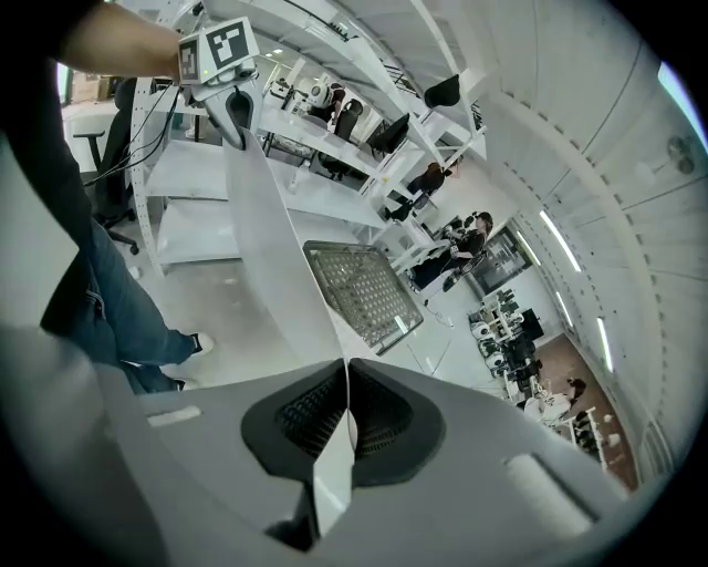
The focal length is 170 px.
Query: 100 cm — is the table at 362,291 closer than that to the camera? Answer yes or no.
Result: yes
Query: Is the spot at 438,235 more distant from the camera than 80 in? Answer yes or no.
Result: yes
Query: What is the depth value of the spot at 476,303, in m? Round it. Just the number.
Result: 4.61
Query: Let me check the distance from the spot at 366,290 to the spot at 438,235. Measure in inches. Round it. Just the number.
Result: 167
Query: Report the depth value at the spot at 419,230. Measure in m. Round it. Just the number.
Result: 1.96
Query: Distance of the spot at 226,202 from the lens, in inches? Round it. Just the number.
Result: 47
